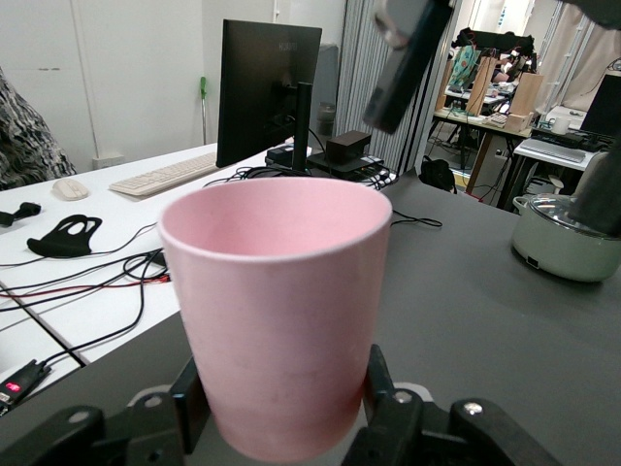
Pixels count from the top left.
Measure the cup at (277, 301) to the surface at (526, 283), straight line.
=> 939 mm
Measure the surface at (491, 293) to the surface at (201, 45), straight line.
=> 2425 mm
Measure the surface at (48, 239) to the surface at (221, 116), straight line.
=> 459 mm
